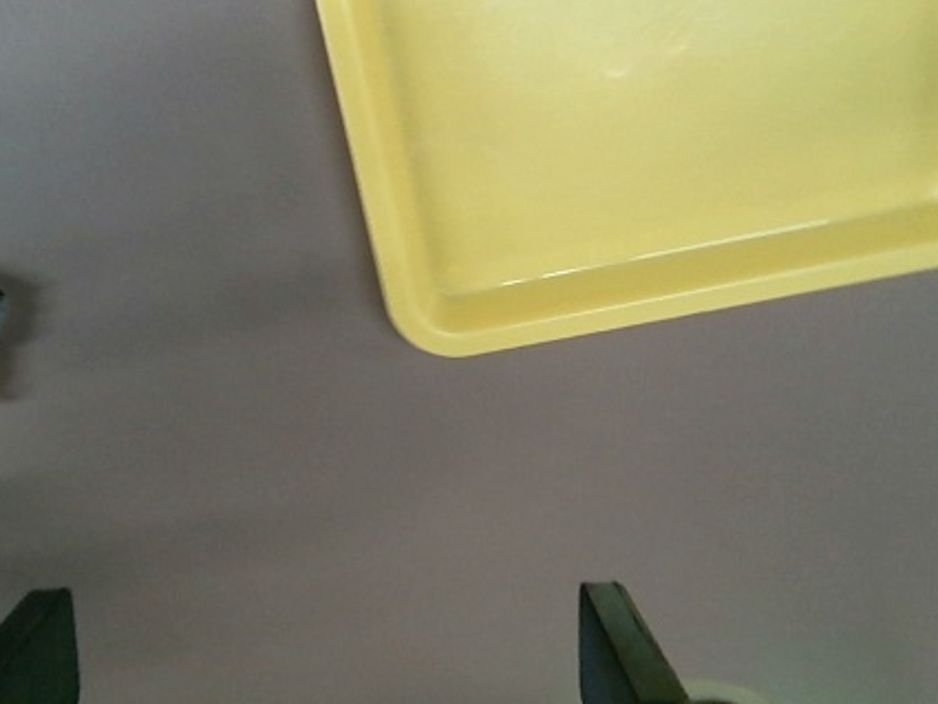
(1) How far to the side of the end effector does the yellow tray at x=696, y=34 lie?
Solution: 0.165 meters right.
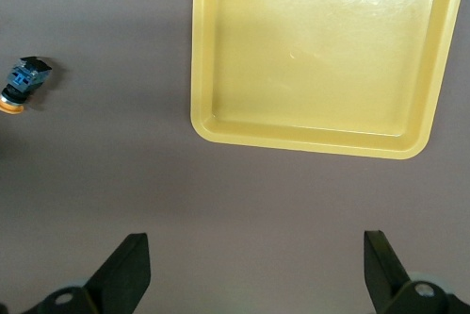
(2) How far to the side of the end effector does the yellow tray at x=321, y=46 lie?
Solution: 0.069 meters right.
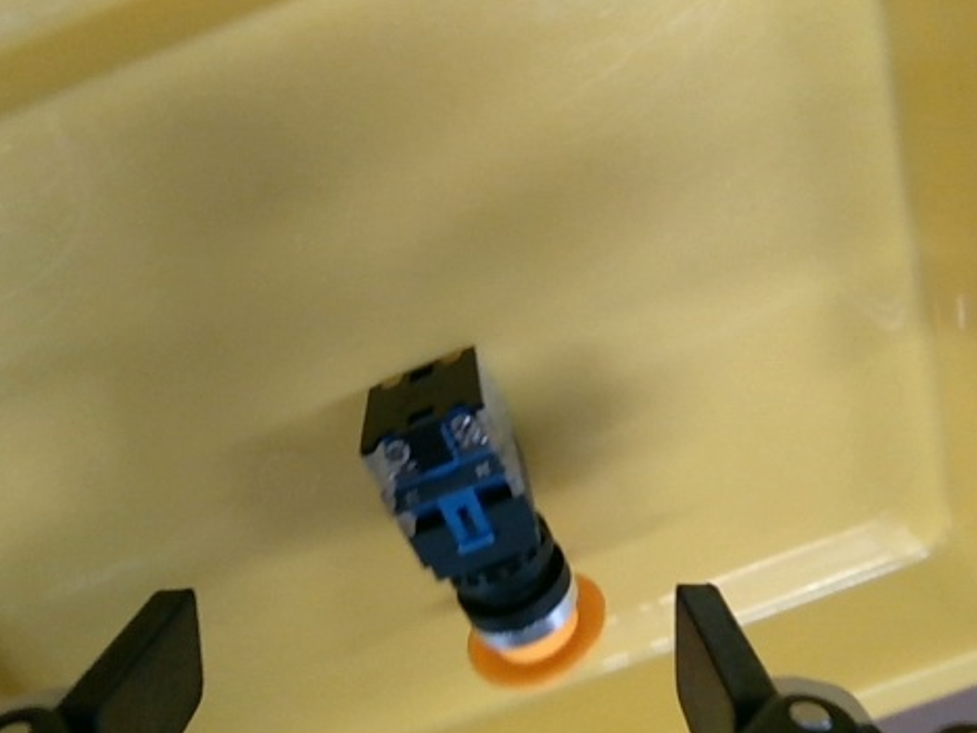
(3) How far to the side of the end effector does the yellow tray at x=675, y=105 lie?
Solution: 0.053 meters right.
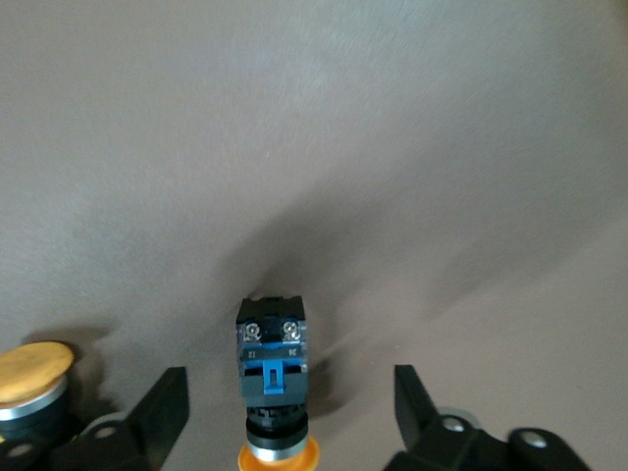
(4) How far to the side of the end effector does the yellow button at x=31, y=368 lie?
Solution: 0.112 meters left.
